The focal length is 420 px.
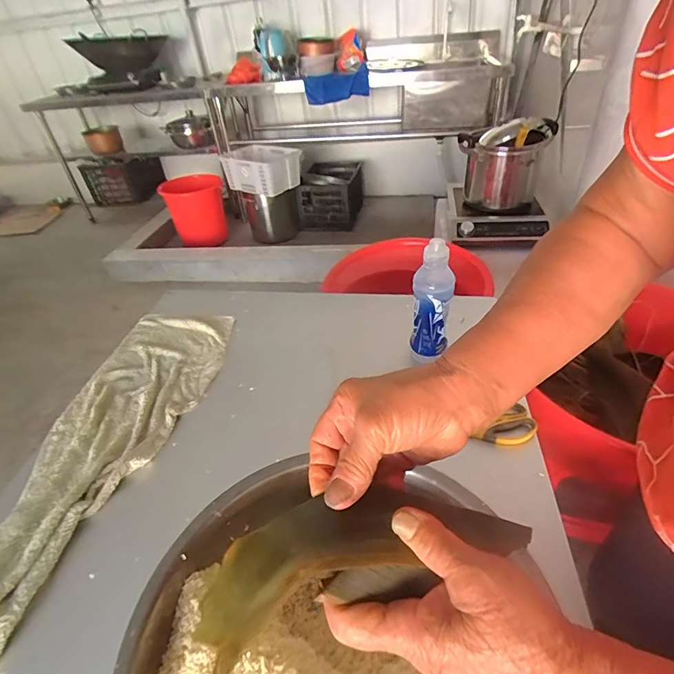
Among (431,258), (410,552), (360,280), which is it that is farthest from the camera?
(360,280)

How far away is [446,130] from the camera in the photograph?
2142 mm

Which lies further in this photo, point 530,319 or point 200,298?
point 200,298

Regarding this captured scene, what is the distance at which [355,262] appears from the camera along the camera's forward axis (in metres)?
1.268

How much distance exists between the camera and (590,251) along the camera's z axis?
0.951 ft

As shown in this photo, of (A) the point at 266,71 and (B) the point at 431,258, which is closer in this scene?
(B) the point at 431,258

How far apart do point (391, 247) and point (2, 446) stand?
4.665ft

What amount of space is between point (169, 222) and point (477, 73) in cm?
182.6

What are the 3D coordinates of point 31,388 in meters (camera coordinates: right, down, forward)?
(-1.140, 0.192, 1.567)

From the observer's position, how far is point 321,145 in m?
2.461

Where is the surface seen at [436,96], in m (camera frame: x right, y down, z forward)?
(0.514, -1.240, 2.169)

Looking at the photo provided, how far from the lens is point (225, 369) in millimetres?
799

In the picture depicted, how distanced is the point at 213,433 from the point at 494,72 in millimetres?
2211

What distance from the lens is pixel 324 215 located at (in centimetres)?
235.1

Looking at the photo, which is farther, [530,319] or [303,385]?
[303,385]

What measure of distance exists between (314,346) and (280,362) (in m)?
0.075

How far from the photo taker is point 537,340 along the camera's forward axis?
0.276m

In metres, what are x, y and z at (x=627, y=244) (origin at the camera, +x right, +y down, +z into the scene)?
(0.197, -0.063, 0.285)

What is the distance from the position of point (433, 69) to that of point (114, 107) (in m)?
1.786

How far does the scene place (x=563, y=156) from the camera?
1.608m

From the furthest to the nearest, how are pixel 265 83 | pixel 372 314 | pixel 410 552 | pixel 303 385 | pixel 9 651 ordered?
pixel 265 83, pixel 372 314, pixel 303 385, pixel 9 651, pixel 410 552

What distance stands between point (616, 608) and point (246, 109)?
109.31 inches

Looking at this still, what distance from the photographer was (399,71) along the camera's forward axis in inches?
89.61
